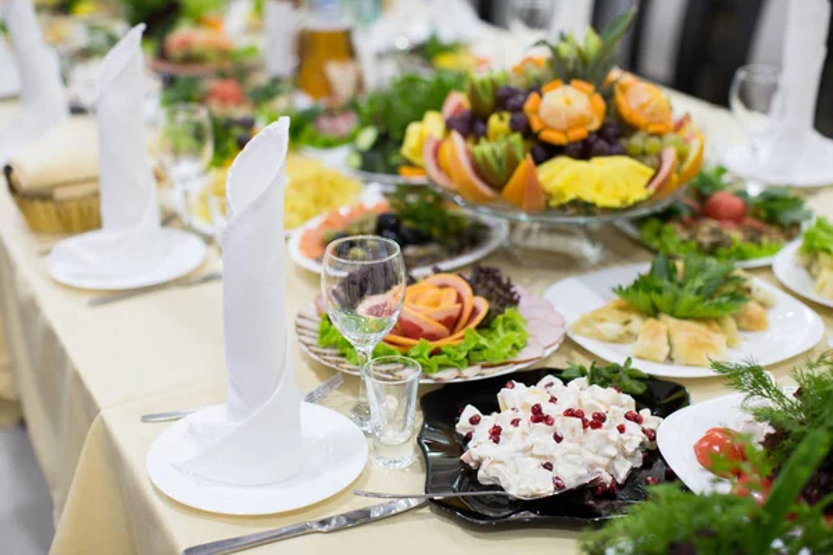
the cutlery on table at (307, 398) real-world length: 0.2 m.
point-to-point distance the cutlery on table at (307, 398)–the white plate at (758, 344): 0.4 m.
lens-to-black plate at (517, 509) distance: 1.1 m.
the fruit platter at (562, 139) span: 0.3 m.
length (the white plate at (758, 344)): 0.3 m.
